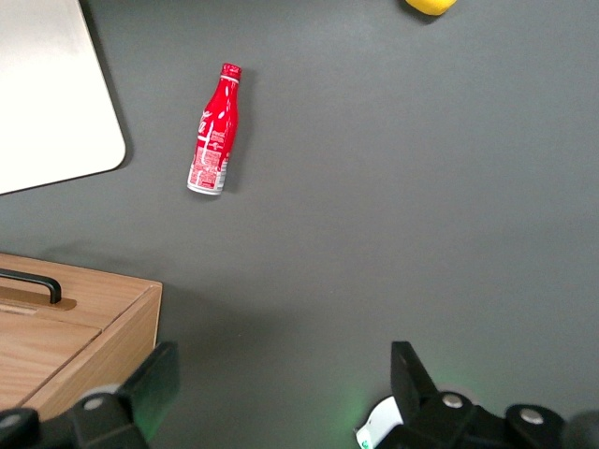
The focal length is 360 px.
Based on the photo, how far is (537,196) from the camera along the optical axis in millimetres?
590

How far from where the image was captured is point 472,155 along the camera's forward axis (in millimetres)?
570

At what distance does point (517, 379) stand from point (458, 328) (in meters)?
0.164

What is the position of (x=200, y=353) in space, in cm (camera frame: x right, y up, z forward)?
(-18.1, -22.5, 63.1)

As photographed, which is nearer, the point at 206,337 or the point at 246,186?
the point at 246,186

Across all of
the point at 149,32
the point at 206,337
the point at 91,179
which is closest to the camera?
the point at 149,32

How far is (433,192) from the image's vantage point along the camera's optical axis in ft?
1.901

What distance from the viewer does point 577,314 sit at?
0.643 metres

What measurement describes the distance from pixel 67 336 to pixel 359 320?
0.429 meters

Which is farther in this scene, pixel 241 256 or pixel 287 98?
pixel 241 256

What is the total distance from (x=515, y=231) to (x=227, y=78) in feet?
1.703

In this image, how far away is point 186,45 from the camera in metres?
0.521

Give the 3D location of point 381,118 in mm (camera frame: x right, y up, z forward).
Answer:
(119, 163, 550)

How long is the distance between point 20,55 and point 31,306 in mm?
363

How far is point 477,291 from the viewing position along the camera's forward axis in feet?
2.041

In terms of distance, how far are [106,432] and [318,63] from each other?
536 millimetres

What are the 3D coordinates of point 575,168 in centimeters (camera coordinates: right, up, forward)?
(44.4, 9.2, 58.4)

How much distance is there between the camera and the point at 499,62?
0.539 meters

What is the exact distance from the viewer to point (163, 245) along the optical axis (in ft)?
1.925

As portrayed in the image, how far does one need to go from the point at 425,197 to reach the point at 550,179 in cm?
21.1

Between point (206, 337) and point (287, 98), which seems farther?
point (206, 337)

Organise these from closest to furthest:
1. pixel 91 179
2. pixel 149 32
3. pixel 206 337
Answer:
1. pixel 149 32
2. pixel 91 179
3. pixel 206 337

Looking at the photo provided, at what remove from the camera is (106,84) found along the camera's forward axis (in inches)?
20.98
